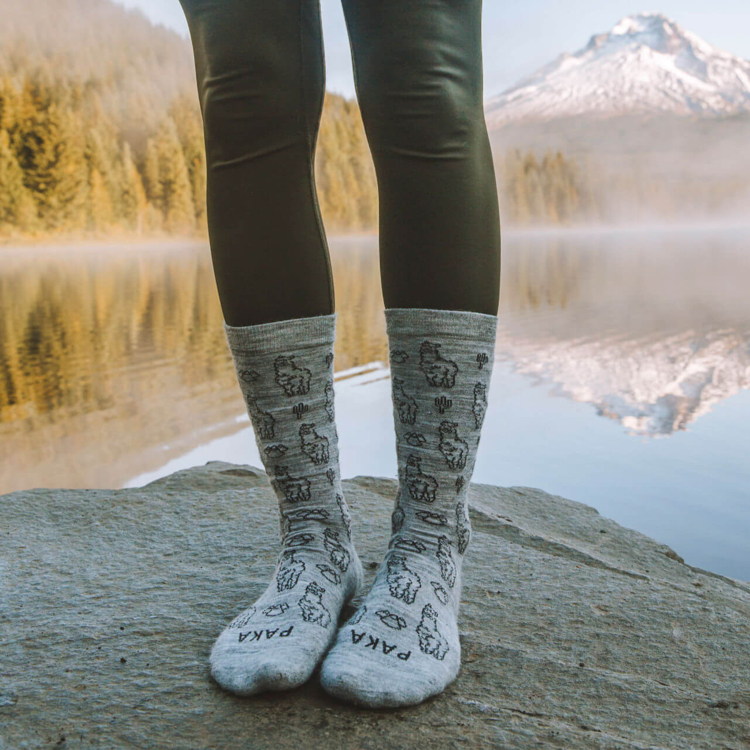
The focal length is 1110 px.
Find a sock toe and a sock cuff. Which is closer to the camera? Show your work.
Sock toe: pixel (376, 684), depth ~ 88.6 cm
Sock cuff: pixel (282, 335), depth ~ 98.2 cm
Comparison: 88.6 < 98.2
Closer: sock toe
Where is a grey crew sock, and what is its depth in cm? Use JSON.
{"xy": [422, 514], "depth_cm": 101.9}
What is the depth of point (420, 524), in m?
1.023
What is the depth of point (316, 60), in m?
0.991
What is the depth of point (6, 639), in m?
1.004
